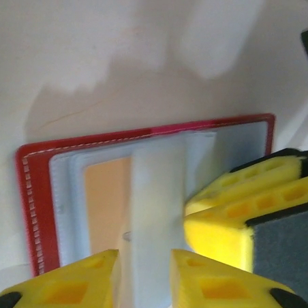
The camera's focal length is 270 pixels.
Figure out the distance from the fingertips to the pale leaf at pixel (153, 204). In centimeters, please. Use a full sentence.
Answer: The pale leaf at pixel (153, 204) sits 3.9 centimeters from the gripper's fingertips.
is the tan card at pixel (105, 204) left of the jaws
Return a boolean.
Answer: true
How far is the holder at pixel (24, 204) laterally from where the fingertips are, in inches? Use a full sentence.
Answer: Laterally, the holder at pixel (24, 204) lies away from the gripper tips by 1.7 inches left.
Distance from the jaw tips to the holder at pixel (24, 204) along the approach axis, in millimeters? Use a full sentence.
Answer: Counting only the direction the gripper points, the holder at pixel (24, 204) is ahead of the jaw tips by 12 millimeters.
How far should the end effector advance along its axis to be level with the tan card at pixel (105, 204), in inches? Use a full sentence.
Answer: The fingertips would come level with the tan card at pixel (105, 204) after a forward move of 1.0 inches.
